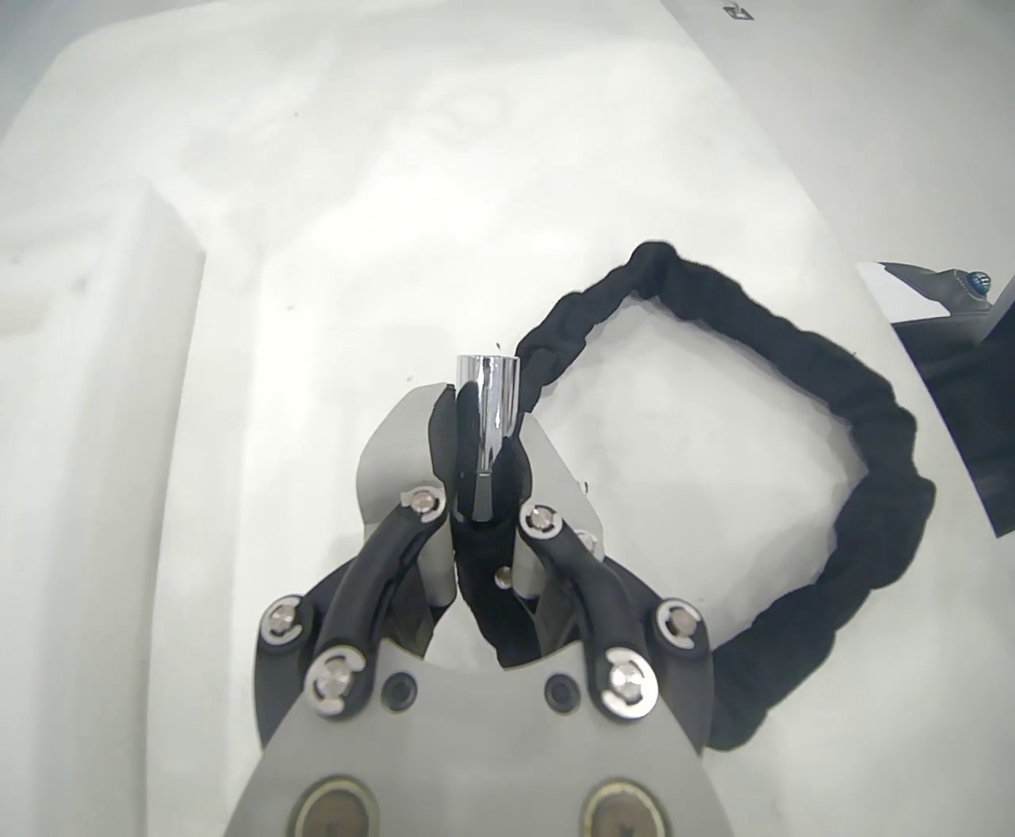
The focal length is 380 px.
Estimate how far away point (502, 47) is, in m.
0.299
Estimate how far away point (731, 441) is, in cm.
17.8
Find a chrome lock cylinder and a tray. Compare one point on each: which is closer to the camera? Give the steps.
Chrome lock cylinder: at (486, 398), depth ≈ 11.2 cm
Tray: at (78, 278), depth ≈ 17.0 cm
Depths: 11.2 < 17.0
Closer: chrome lock cylinder
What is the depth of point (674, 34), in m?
0.316
